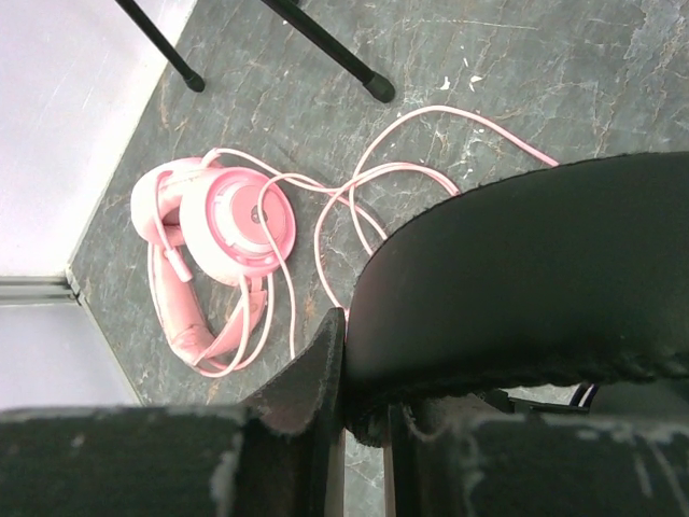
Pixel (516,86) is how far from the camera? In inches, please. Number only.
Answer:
13.4
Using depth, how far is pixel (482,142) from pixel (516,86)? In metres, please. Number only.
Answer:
0.047
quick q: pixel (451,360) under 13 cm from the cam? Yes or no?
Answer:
Yes.
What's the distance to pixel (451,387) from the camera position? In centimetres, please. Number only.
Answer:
7.4
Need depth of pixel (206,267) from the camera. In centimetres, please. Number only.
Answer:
39.8
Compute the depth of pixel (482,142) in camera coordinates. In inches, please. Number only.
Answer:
13.9
